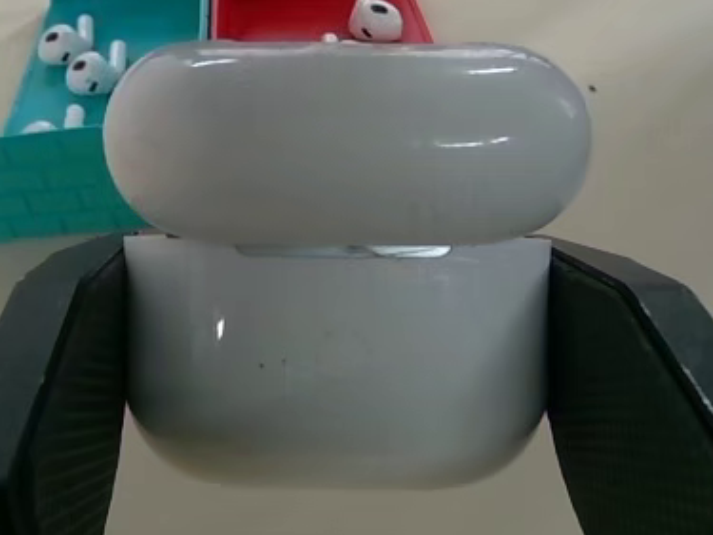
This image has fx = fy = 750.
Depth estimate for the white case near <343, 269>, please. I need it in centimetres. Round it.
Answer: 8
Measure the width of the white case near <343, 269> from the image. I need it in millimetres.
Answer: 25
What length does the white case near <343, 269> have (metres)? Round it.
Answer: 0.05
